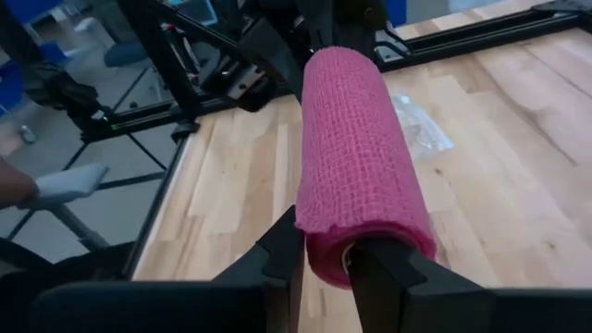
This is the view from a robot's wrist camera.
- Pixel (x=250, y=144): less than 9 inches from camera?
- nope
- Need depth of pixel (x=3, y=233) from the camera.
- 77.4 inches
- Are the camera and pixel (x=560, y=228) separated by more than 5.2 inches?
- yep
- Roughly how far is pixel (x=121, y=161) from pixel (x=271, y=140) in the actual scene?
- 85.3 inches
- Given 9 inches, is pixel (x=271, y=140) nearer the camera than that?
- nope
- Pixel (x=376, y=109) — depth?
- 4.5 inches
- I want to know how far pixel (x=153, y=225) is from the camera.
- 17.1 inches
